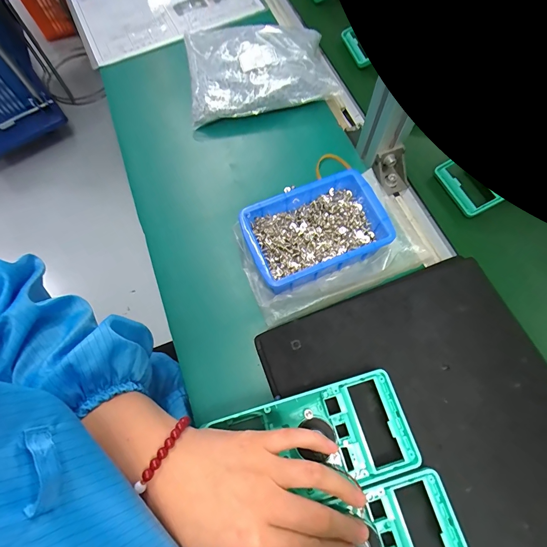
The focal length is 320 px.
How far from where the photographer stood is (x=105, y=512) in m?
0.183

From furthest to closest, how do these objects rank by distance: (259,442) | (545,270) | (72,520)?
(545,270), (259,442), (72,520)

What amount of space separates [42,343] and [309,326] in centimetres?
23.7

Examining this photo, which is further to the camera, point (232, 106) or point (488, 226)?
point (232, 106)

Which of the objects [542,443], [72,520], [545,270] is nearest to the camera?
[72,520]

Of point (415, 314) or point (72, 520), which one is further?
point (415, 314)

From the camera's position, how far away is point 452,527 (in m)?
0.249

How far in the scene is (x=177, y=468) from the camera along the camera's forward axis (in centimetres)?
23.4

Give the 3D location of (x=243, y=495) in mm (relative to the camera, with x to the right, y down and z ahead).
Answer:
(-21, 156, 223)

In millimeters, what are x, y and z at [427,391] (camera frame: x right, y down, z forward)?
(145, 111, 298)

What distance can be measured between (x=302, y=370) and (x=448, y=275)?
0.185m

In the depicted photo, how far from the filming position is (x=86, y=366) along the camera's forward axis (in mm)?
242

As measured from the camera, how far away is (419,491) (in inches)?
10.06

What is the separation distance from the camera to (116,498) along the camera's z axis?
191 mm

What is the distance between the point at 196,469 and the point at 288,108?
44.5 cm

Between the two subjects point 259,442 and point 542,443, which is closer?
point 259,442

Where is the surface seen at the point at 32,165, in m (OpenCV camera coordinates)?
(-1.024, -0.459, 1.350)

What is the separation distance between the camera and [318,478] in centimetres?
22.8

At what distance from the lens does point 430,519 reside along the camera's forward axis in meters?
0.249

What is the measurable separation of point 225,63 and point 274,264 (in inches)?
12.27

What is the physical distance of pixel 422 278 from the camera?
340 mm

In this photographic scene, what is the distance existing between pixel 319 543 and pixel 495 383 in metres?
0.210

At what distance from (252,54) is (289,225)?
10.22 inches
